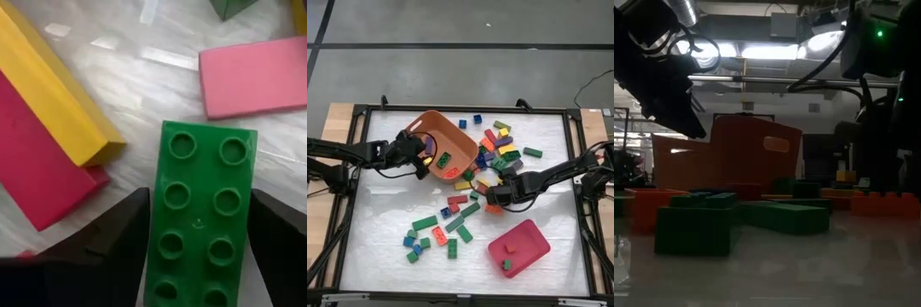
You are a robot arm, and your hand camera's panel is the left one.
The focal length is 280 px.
estimated 3D distance, pixel (251,16) to the long green brick at (200,220) = 0.08 m.
d(pixel (232,150), pixel (280,260)) = 0.04 m.
more remote of the long green brick at (200,220) and pixel (74,78) = Pixel (74,78).
pixel (232,150) depth estimate = 0.09 m.
est. distance pixel (227,155) to pixel (74,78) = 0.07 m.
pixel (227,155) camera distance = 0.09 m.
